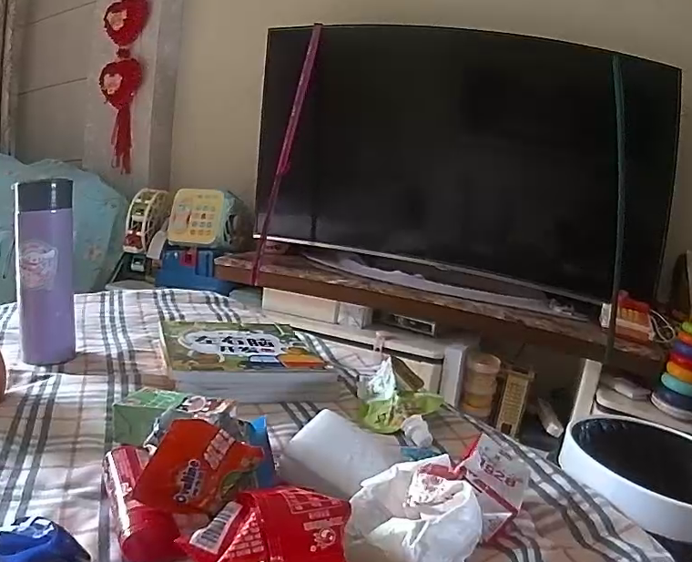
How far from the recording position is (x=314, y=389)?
523mm

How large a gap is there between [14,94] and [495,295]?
240.9 cm

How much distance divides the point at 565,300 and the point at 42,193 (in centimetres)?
137.8

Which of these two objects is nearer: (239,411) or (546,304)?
(239,411)

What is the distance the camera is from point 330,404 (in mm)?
519

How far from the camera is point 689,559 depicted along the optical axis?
0.328m

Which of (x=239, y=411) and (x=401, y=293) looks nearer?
(x=239, y=411)

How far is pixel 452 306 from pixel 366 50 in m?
0.801

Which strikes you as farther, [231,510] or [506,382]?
[506,382]

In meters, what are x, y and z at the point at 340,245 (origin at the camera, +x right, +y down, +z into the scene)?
(-0.016, -0.109, 1.724)

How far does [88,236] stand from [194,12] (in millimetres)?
1006

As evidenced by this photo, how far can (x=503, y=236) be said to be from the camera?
152.3 cm

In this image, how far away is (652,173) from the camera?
51.89 inches

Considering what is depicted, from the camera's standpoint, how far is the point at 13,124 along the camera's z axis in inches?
94.84

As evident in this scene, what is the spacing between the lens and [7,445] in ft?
1.141

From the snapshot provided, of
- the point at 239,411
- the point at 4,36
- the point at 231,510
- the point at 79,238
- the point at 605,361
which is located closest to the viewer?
the point at 231,510

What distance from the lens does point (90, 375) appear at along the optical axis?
0.501m

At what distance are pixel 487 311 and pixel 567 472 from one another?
0.995m

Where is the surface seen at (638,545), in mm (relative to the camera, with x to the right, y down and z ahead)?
(214, 167, 325)

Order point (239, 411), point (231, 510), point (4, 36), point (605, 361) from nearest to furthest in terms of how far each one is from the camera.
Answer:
point (231, 510) → point (239, 411) → point (605, 361) → point (4, 36)

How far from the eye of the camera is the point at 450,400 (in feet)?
4.711

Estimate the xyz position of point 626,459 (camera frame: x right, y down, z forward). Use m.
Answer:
(0.300, 0.165, 0.516)

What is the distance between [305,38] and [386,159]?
1.532 ft
